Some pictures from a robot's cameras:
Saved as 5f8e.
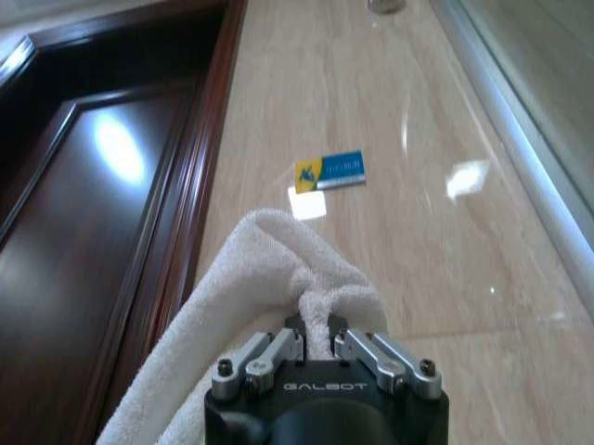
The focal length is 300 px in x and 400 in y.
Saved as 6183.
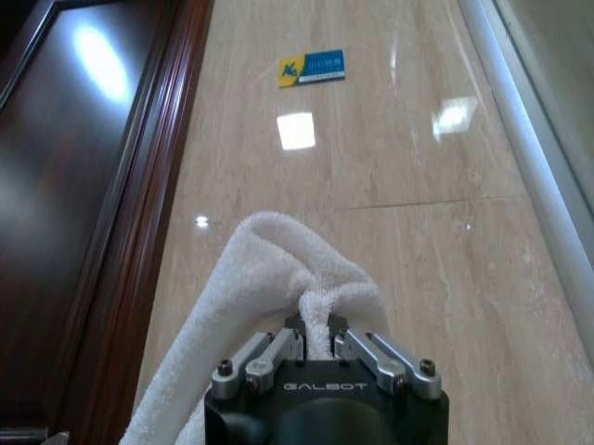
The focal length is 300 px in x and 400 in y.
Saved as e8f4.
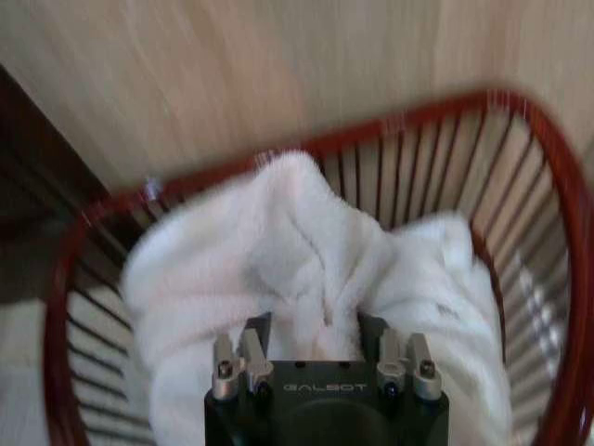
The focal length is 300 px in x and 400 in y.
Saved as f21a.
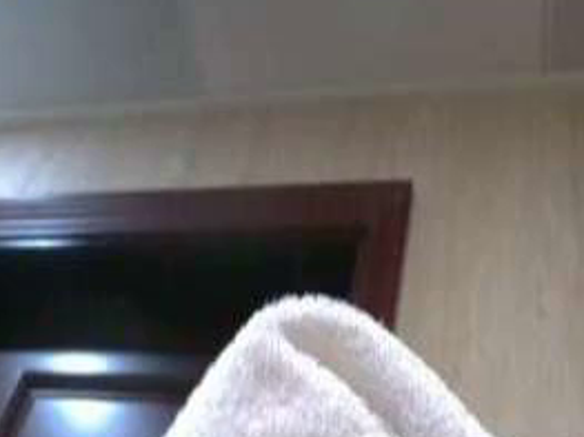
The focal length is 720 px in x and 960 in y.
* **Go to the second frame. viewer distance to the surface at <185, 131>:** 51.6 cm
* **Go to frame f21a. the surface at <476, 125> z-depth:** 120.4 cm
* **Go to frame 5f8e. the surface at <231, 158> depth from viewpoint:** 60.6 cm
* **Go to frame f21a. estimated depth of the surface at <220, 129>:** 136.5 cm
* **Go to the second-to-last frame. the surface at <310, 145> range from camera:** 25.8 cm
